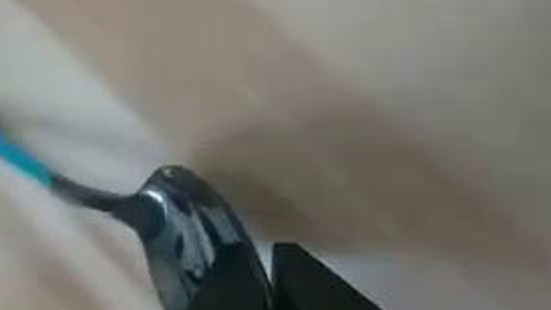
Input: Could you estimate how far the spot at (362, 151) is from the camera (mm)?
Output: 97
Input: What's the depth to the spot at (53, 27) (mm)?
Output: 127
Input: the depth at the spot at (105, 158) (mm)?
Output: 132
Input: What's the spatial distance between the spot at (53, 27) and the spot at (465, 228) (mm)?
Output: 86
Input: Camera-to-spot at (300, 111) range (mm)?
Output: 101
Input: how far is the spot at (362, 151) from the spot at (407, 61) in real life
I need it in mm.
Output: 16
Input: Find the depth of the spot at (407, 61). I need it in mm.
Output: 88
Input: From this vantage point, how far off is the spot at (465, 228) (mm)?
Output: 92
